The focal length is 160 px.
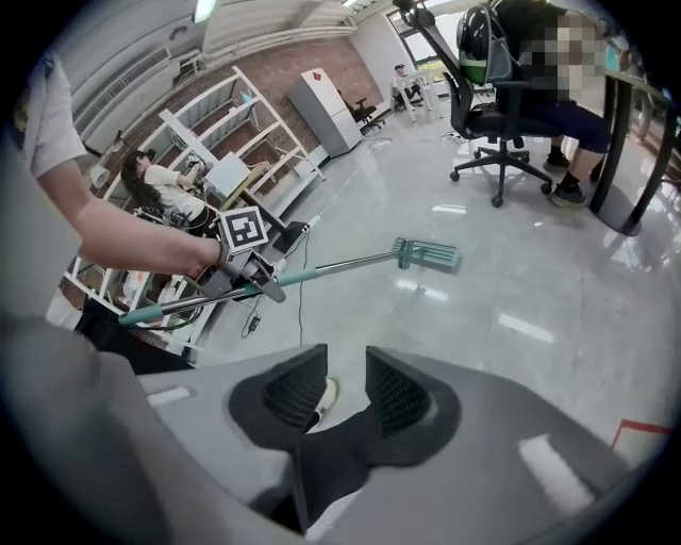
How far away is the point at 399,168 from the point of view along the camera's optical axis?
1246 millimetres

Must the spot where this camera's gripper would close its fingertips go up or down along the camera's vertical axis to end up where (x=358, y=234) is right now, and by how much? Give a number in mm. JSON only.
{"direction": "up", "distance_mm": 309}

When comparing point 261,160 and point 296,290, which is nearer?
point 296,290

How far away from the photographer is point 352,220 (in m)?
1.171

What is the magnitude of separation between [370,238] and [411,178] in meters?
0.648

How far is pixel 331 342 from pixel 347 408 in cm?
31.3

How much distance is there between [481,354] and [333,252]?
0.964m

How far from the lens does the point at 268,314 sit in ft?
3.610

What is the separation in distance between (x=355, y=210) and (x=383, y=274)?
0.658 m

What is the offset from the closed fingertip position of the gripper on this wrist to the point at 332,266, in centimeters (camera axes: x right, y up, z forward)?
(-2.2, 6.8, 28.4)

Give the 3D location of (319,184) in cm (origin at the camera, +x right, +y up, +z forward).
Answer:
(-31.8, 114.7, 192.4)

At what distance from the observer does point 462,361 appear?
0.453 meters

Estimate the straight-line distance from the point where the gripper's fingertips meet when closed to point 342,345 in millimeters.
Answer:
690

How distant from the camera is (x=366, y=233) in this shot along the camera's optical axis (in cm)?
102.4

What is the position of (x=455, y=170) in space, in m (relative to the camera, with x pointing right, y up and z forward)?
(0.725, 0.662, 0.816)

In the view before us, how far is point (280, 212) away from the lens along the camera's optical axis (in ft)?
5.581

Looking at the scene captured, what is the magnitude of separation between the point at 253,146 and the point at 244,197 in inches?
49.26

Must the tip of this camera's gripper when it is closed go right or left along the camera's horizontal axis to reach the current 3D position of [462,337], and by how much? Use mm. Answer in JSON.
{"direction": "right", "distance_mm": 444}

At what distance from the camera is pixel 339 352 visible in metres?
0.715

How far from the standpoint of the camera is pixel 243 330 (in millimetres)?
1167

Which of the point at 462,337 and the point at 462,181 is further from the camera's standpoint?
the point at 462,181

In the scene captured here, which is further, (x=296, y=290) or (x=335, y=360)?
(x=296, y=290)

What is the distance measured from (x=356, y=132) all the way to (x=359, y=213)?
1.988 metres

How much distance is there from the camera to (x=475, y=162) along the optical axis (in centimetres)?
69.9

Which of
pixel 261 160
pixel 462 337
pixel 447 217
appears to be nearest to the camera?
pixel 462 337

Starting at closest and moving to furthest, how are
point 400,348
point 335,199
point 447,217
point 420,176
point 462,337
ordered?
point 462,337 → point 400,348 → point 447,217 → point 420,176 → point 335,199

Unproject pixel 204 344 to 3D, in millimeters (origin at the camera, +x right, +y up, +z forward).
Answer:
(-1626, -837, 1434)
